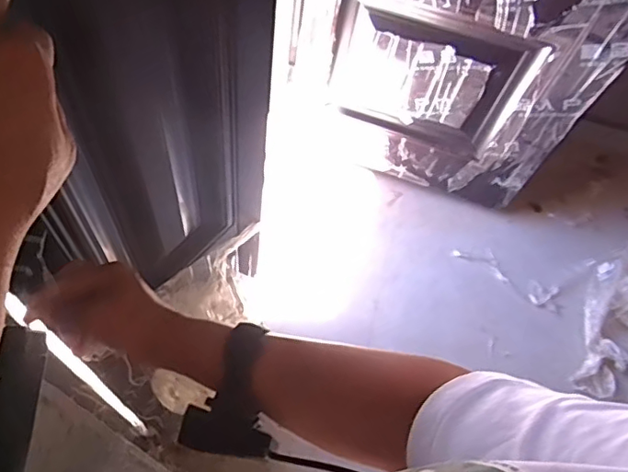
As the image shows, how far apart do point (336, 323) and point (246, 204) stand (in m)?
0.968

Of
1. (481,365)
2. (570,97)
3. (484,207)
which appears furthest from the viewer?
(484,207)

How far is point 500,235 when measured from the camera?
1863mm

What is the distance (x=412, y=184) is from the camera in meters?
1.856

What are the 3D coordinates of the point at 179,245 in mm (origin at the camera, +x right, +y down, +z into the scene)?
(-172, 12, 695)

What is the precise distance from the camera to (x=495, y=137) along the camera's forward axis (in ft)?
5.219

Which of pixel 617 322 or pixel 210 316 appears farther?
pixel 617 322

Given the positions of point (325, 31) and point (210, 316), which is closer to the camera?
point (210, 316)

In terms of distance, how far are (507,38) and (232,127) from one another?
0.919 meters

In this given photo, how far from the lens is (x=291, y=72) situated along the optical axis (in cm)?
168.0

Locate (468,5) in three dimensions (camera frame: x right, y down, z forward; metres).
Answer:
(0.333, -0.502, 1.249)

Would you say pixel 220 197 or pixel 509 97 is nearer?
pixel 220 197

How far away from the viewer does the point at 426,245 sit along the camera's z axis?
1746mm

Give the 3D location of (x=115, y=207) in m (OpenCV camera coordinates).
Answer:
(-0.193, -0.028, 0.526)

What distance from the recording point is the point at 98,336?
477mm

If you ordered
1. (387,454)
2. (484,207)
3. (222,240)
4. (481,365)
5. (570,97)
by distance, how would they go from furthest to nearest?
(484,207) > (481,365) > (570,97) > (222,240) > (387,454)

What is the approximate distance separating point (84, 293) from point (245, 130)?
27.3 cm

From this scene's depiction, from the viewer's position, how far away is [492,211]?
186.1 cm

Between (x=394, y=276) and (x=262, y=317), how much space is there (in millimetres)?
426

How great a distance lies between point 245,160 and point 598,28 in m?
0.922

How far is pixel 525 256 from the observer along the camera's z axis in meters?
1.886

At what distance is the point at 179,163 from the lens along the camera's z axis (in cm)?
56.2

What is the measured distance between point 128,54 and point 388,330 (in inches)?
56.14
